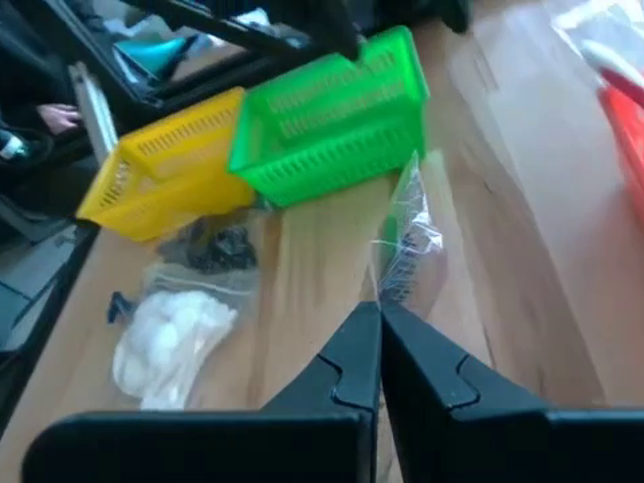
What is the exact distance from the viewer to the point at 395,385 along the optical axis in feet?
0.274

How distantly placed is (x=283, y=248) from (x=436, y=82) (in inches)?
7.91

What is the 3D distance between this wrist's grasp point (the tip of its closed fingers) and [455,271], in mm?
155

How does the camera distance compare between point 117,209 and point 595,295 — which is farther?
point 117,209

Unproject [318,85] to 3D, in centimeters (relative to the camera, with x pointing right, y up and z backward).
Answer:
(-0.2, 13.6, -37.8)

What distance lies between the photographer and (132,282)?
38.3cm

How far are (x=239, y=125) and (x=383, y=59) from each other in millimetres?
131

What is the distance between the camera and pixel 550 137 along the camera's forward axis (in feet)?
0.929

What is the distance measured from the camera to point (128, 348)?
297mm

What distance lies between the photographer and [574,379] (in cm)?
18.9

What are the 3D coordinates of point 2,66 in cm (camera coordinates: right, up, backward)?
(-79.3, 43.5, -110.1)

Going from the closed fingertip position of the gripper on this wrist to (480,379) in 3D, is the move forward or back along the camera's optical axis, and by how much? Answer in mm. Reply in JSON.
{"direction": "back", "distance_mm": 44}

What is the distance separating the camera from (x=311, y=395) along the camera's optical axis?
0.061m

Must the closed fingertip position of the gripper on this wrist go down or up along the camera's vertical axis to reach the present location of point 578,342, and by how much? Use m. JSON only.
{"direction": "down", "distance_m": 0.030}

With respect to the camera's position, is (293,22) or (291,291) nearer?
(293,22)

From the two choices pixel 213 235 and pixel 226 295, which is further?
pixel 213 235

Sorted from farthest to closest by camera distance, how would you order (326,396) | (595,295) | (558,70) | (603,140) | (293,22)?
(558,70), (603,140), (293,22), (595,295), (326,396)

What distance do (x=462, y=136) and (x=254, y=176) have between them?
0.518 ft

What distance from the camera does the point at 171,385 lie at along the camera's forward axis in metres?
0.273

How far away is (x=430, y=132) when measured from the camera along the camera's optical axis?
0.340m

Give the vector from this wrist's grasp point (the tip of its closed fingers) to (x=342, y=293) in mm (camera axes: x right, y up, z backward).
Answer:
(-2, -15, -168)

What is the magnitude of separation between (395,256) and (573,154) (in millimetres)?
219

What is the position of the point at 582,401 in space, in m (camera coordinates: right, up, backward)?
(0.114, -0.070, -0.182)

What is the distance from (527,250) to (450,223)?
0.171ft

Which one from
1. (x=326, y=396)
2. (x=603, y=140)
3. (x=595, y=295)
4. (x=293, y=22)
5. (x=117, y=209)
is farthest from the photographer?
(x=117, y=209)

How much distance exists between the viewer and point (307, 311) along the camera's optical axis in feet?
0.918

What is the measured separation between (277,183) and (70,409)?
0.221 meters
